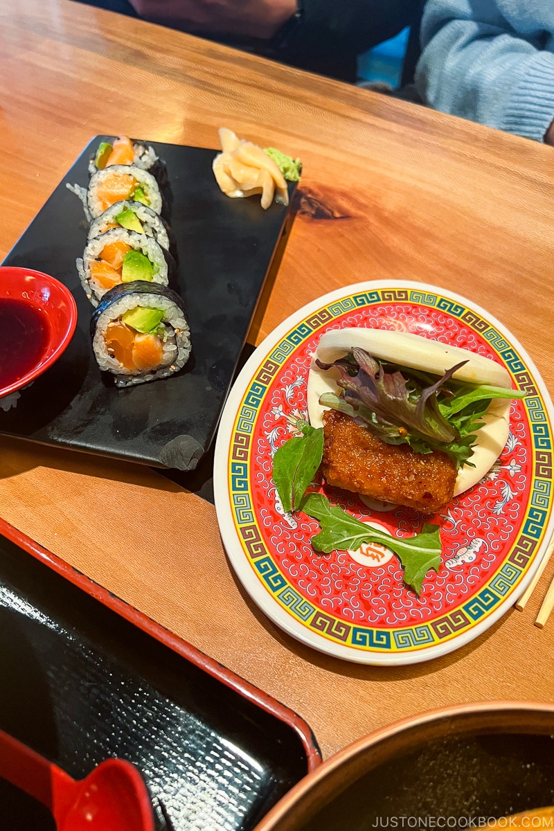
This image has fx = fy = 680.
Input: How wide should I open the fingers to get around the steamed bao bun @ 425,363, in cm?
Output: Close to 9.7 cm.
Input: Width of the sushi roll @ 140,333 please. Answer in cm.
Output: About 5.3 cm across.
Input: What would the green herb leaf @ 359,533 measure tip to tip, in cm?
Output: It's about 6.8 cm long.
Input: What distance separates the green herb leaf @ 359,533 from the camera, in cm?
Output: The camera is 31.2 cm from the green herb leaf @ 359,533.
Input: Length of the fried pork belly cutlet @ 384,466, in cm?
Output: About 6.4 cm.
